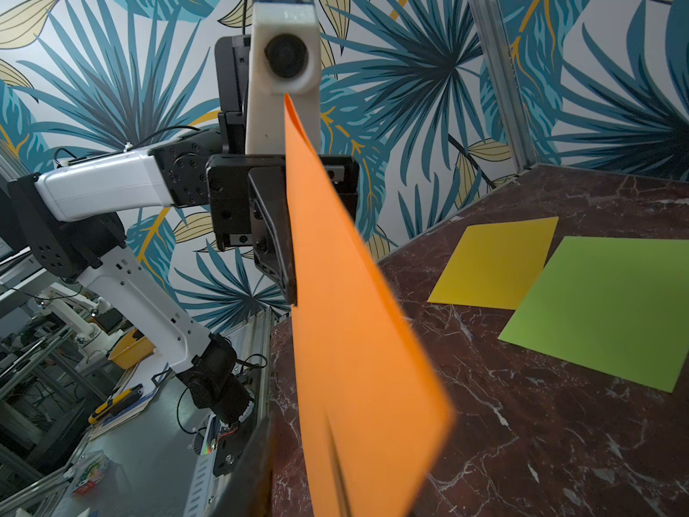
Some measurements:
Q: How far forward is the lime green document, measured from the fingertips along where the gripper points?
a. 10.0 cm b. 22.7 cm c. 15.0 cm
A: b
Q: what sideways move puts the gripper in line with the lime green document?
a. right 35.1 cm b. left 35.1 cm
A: a
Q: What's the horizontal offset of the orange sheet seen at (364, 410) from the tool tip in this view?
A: Right 1.1 cm
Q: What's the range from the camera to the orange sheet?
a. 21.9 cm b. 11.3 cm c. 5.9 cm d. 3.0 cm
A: c
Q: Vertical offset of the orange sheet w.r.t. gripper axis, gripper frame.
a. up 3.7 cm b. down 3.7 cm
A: a
